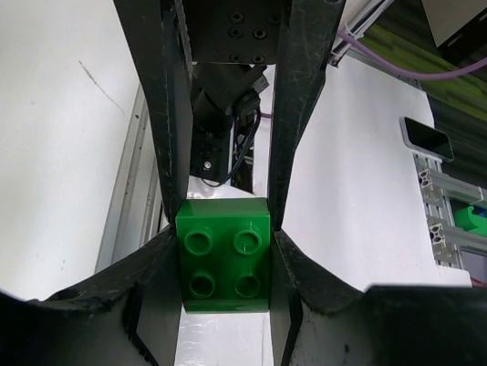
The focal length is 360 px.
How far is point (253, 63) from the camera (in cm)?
16.8
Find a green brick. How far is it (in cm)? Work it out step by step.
Pixel: (223, 233)
Endpoints: (222, 199), (222, 311)
Apparent size = 311 - 199 = 112 px
Physical size ~ 4.1 cm
Depth = focal length * physical size / apparent size = 360 * 4.1 / 112 = 13.2 cm
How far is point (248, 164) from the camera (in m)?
0.56
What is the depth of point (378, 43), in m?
2.63
